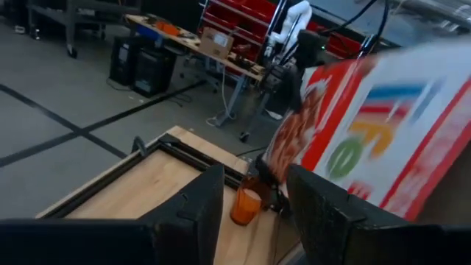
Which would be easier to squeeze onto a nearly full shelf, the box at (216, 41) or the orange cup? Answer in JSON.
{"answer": "the orange cup"}
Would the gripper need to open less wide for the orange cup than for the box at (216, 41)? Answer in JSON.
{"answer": "yes"}
